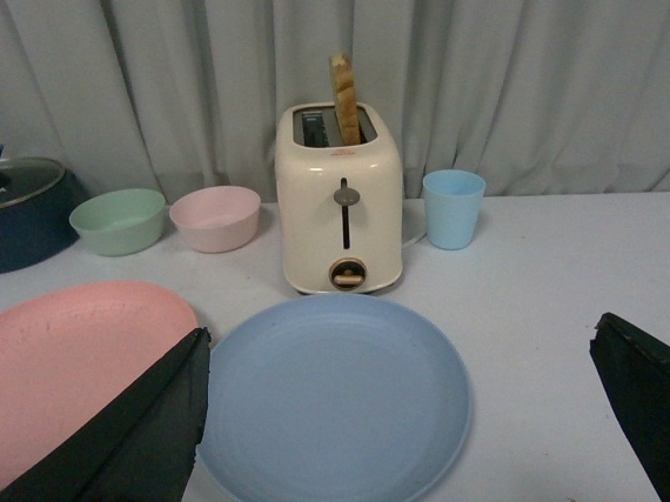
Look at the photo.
Based on the image, should the gripper go left or right to retreat from the pink plate at (49, 361)?
A. right
B. left
A

In the displayed image, does the toaster lie down or up relative to the blue plate at (339, 402)?
A. down
B. up
B

What is the camera-frame offset (left/right, up/down, forward/back) of the pink plate at (49, 361) relative to the toaster at (339, 191)?
A. 0.271 meters to the right, 0.159 meters down, 0.001 meters forward
B. 0.271 meters to the right, 0.159 meters up, 0.001 meters forward
C. 0.271 meters to the left, 0.159 meters down, 0.001 meters forward
D. 0.271 meters to the left, 0.159 meters up, 0.001 meters forward
C

Along the image's horizontal axis, which side of the jaws does the blue plate at (339, 402) fall on?
A. left
B. right
A

Does a forward move of 0.1 meters take the gripper's fingertips past the blue plate at (339, 402)?
A. No
B. Yes
A

